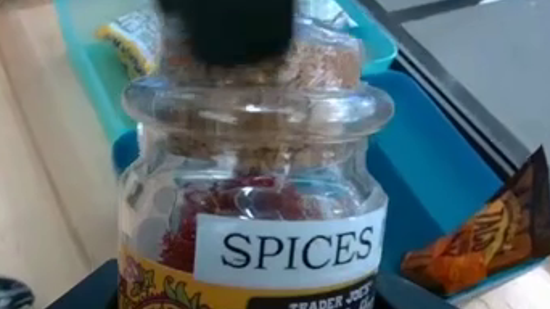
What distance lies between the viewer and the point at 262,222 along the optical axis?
0.230 feet

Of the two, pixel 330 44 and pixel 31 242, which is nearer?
pixel 330 44

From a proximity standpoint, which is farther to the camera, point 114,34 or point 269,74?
point 114,34

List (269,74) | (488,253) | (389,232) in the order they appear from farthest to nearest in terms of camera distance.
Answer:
(389,232) → (488,253) → (269,74)

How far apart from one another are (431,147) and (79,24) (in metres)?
0.34

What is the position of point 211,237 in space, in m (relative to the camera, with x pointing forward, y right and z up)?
(0.070, -0.009, -0.011)

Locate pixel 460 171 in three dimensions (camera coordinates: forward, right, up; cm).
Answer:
(43.8, 14.3, -1.4)

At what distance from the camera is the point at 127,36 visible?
1.513 ft

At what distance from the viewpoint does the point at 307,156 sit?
0.243 feet

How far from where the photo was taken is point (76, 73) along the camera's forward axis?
46.9 cm

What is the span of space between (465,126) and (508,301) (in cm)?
16.2

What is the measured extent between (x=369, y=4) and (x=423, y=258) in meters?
1.95

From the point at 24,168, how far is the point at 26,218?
48 mm

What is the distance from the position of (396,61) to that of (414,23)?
1734mm

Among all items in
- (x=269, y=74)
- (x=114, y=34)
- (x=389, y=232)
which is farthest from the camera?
(x=114, y=34)

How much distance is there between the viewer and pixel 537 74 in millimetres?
2124

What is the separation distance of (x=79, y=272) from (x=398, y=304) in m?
0.31

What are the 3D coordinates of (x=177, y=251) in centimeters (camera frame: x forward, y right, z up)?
(7.1, -1.4, -1.3)

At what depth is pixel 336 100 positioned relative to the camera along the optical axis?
2.91 inches

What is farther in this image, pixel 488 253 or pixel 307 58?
pixel 488 253

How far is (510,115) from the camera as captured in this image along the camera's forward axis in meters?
1.94

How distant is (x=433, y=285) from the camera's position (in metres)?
0.37

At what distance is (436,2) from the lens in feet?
7.55
